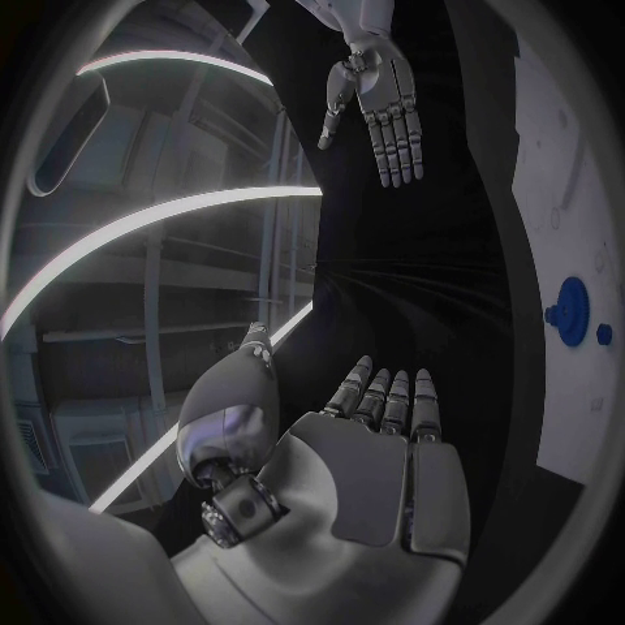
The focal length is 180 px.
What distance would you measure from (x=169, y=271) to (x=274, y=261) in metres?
1.49

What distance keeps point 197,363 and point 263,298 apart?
4.129 feet

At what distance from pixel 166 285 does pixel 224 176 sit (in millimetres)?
1581

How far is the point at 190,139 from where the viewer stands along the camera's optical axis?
1660 mm

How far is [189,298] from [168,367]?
0.82 meters

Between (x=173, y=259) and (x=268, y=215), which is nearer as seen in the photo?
(x=173, y=259)

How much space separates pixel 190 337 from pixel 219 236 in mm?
1183

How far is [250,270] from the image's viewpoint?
257.5 centimetres

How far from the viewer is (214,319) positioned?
2.19m

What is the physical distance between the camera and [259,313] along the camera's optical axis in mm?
2681

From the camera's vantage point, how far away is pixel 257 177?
2.57m

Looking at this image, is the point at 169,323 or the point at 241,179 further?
the point at 241,179

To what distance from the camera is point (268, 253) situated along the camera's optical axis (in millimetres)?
2618

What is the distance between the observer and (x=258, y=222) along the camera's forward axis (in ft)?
8.52

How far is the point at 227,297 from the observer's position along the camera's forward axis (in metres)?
2.31

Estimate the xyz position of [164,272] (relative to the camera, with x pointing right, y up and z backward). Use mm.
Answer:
(-1710, 372, -1556)

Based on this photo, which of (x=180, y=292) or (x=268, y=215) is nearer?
(x=180, y=292)

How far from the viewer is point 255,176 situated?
2555mm

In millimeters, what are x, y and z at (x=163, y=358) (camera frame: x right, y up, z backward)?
(-1984, -471, -1776)

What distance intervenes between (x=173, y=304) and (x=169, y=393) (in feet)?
3.26

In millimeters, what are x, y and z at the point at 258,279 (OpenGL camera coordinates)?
(-874, 422, -2607)
